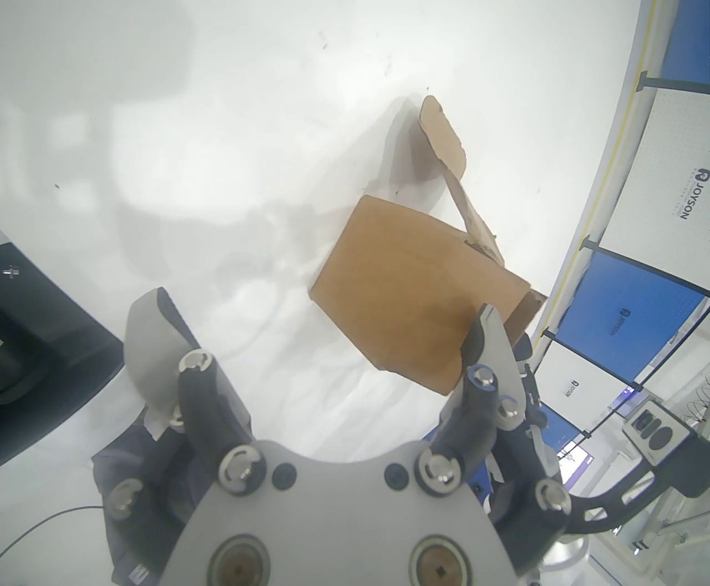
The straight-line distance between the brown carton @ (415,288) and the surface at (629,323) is 380.0 cm.
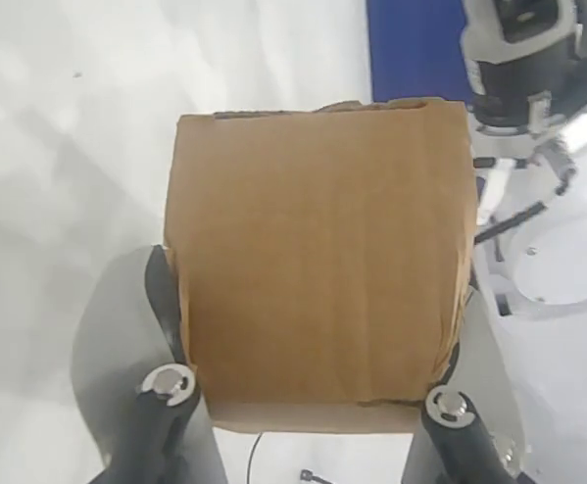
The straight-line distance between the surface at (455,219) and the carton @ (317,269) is 3.5 cm.
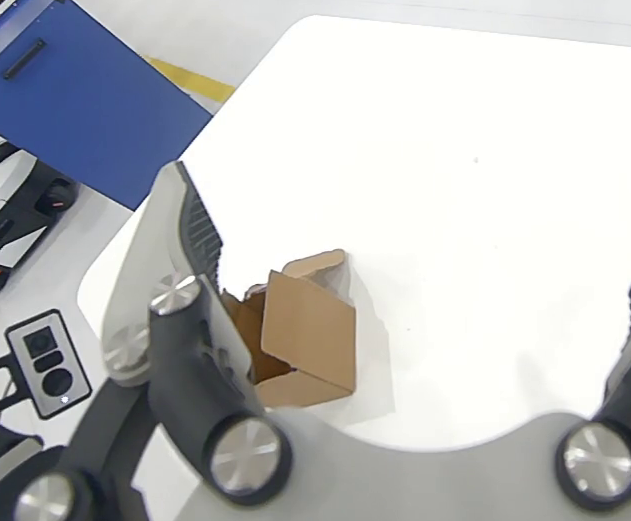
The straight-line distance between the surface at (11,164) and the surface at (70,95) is 127.4 cm.
